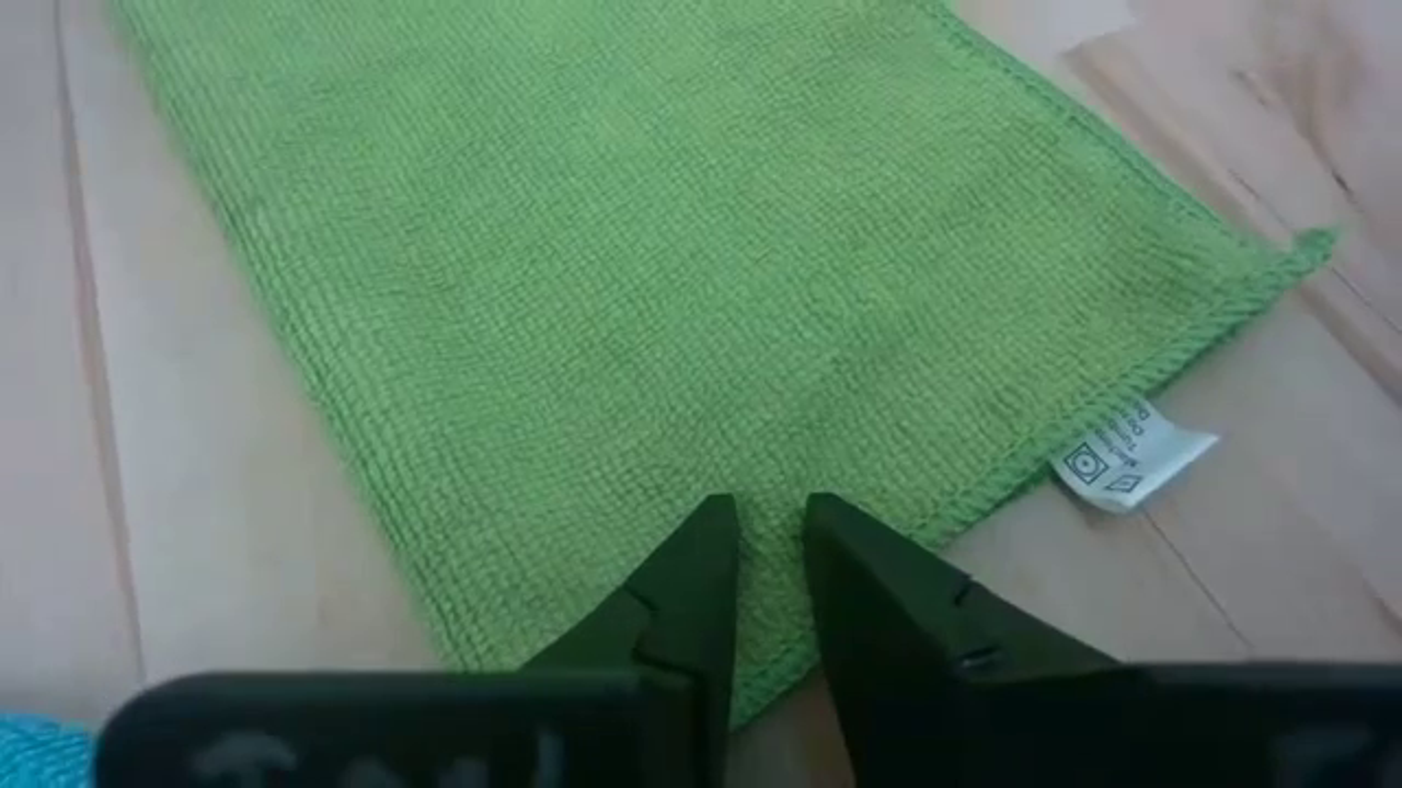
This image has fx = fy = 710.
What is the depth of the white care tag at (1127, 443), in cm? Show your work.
Physical size ≈ 1.2 cm
Edges: (1110, 420), (1160, 487)
Size in the image = √((1160 − 1110)² + (487 − 420)²) = 84 px
Depth = focal length × physical size ÷ size in the image = 710 × 1.2 ÷ 84 = 10.1 cm
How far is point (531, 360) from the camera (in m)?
0.123
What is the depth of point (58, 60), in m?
0.157
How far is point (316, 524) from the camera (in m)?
0.114
